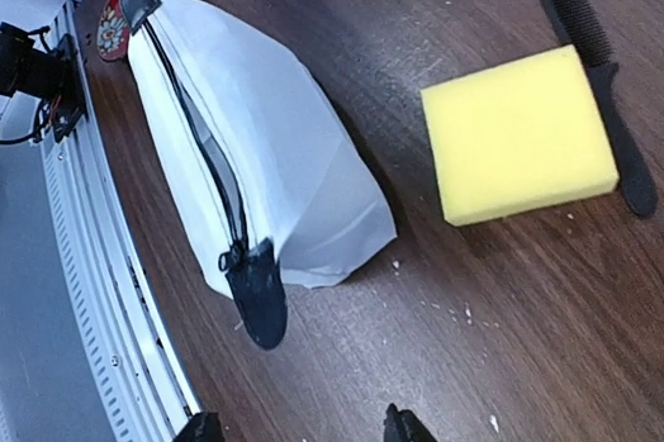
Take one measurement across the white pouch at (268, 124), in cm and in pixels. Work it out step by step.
Real size ≈ 9.5 cm
Edges: (169, 183), (322, 93)
Size in pixels = √((322 - 169)² + (183 - 93)²) = 178 px
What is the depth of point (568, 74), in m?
0.17
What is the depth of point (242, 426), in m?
0.27
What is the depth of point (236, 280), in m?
0.17
